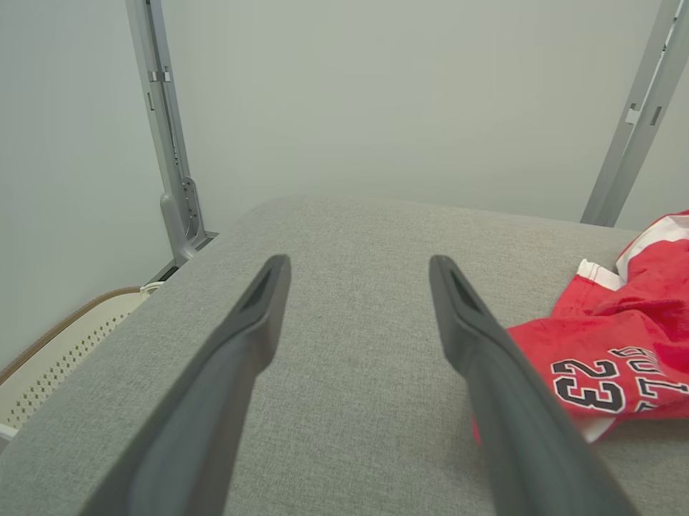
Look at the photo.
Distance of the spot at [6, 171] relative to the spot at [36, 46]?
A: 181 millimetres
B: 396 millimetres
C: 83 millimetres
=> A
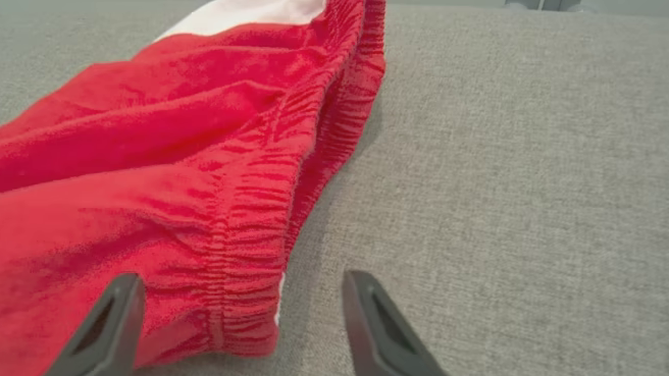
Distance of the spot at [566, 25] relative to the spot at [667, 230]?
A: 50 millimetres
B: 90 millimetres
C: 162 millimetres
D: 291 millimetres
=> C
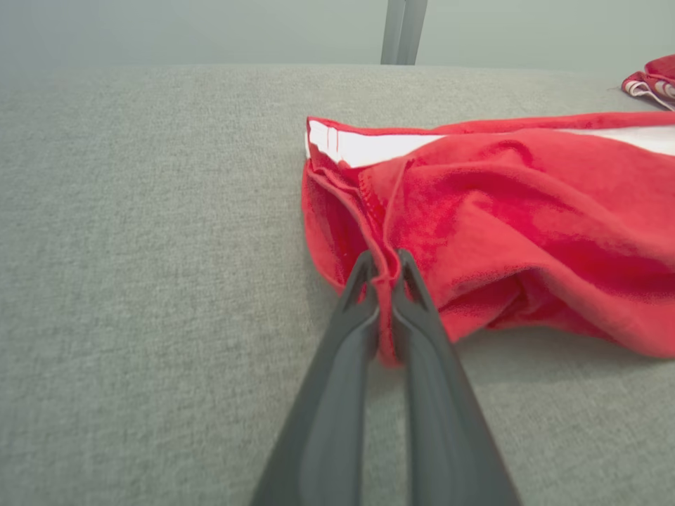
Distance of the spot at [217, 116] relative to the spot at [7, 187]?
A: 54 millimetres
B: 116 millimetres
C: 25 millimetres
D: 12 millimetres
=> B
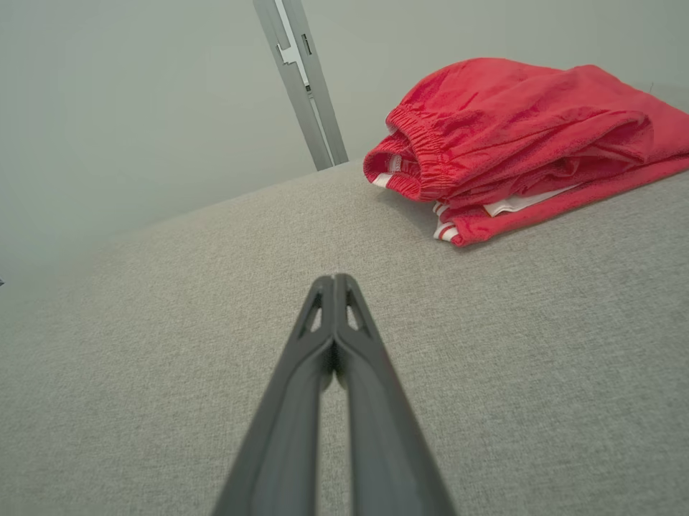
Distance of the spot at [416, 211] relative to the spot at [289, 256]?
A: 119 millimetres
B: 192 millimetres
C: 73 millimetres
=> A
